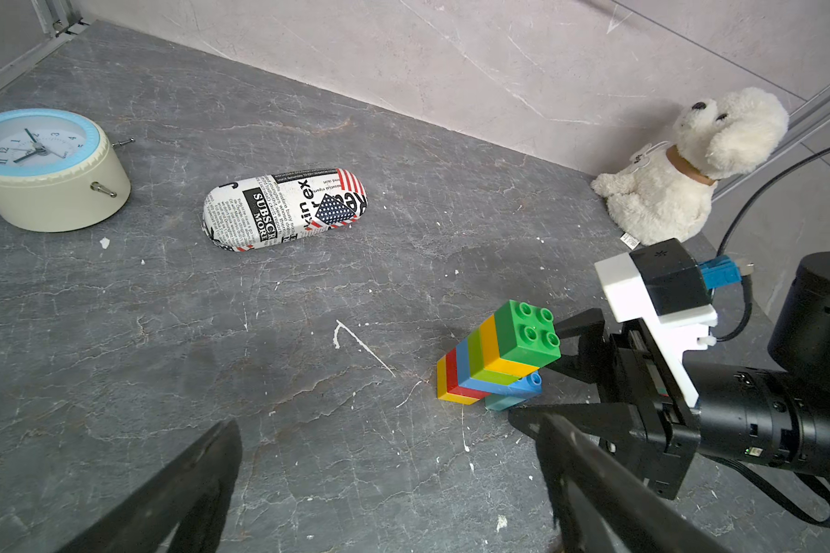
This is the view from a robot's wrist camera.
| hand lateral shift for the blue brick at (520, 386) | Right: 10.1 cm. |
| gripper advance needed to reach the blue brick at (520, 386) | 11.2 cm. |
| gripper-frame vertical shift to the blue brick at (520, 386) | Down: 9.9 cm. |
